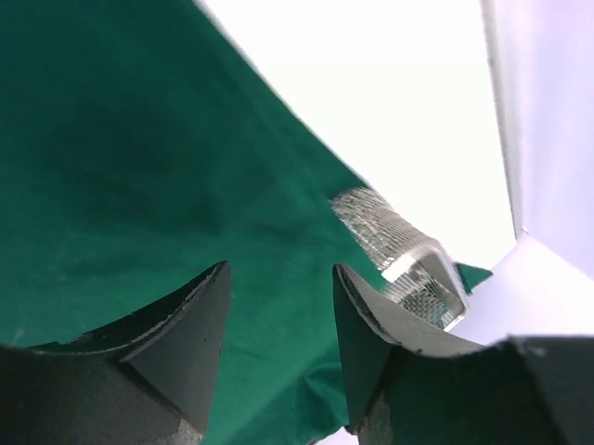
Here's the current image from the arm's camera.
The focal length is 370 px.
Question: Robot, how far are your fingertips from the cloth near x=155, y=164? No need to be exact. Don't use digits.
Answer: Seven centimetres

